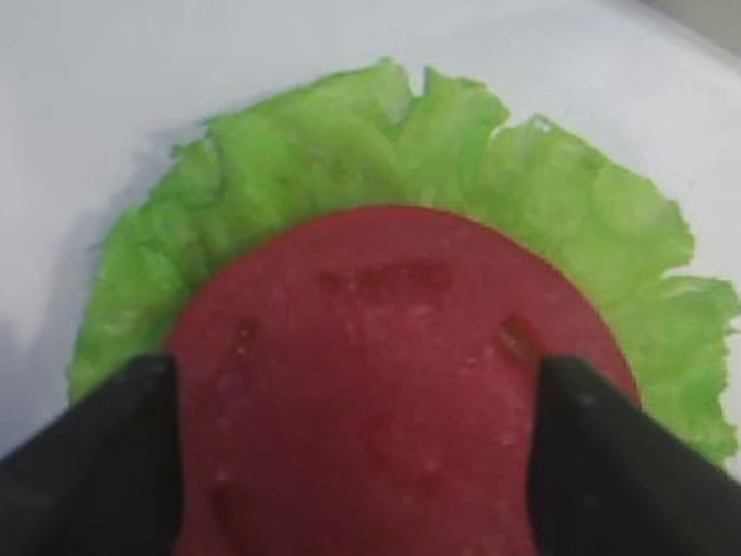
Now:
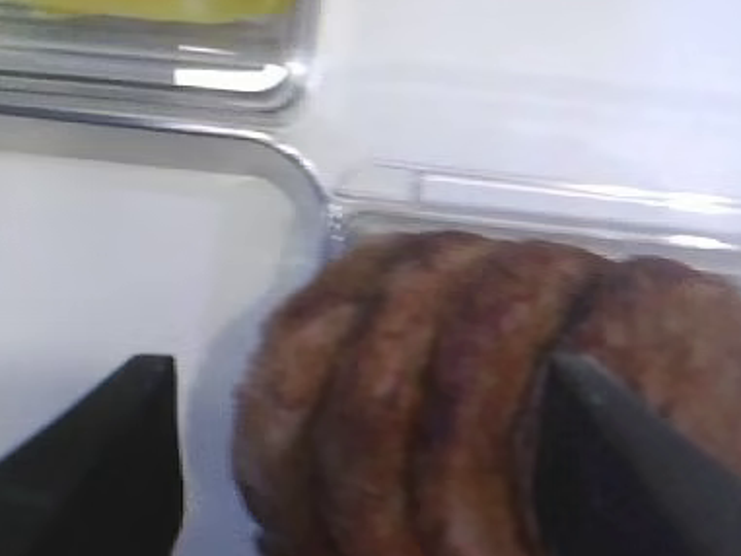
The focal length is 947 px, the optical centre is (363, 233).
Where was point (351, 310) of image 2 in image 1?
out of view
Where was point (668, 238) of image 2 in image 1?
out of view
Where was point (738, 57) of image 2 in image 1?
out of view
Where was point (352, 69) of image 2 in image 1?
out of view
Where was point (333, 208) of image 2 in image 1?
out of view
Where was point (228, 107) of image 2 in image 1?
out of view
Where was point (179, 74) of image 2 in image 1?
out of view
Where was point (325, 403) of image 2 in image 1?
out of view
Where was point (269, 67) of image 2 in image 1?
out of view
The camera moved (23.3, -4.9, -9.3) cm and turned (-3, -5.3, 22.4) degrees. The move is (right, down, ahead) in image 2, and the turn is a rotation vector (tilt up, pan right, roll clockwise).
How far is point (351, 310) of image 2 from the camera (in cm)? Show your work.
Match in image 1: out of view, so can't triangulate
Estimated depth ≈ 21.2 cm
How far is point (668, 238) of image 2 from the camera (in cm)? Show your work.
Match in image 1: out of view, so can't triangulate
Estimated depth ≈ 25.2 cm
